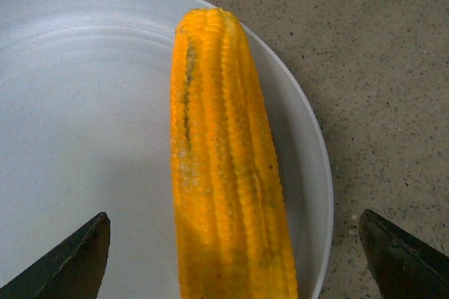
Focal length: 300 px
I need the offset from my fingertips to the corn near 227,179 along my own left/right, up/down and forward/back axes. Round it. Tell me briefly.
0 centimetres to the left, 0 centimetres up and 2 centimetres forward, gripper frame.
